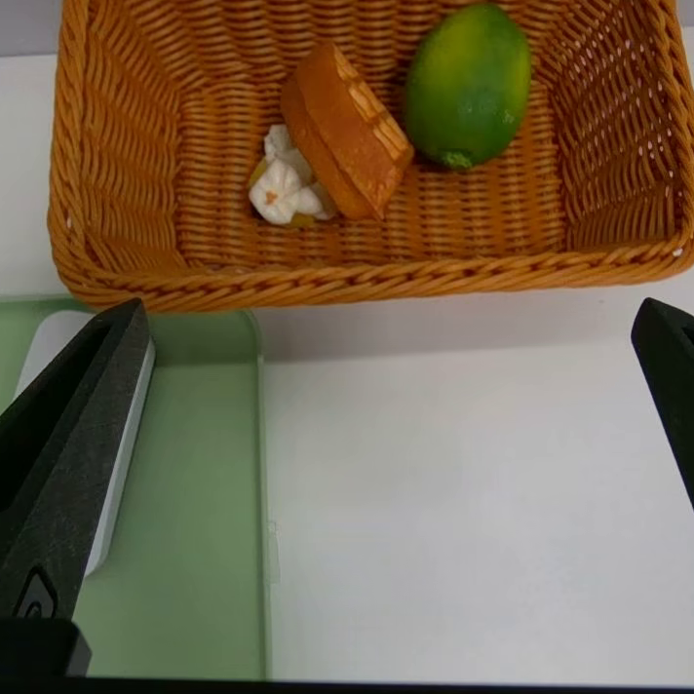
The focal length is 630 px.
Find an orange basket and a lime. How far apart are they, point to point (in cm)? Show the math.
Orange basket: pixel (582, 212), depth ≈ 34.7 cm
Lime: pixel (469, 81), depth ≈ 30.9 cm
Difference in the image plane ≈ 9.0 cm
Depth difference = 34.7 - 30.9 = 3.8 cm
Distance = √(difference in the image plane² + depth difference²) = √(9.0² + 3.8²) = 9.8 cm
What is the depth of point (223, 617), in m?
0.32
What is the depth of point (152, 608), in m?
0.32
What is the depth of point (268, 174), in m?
0.33
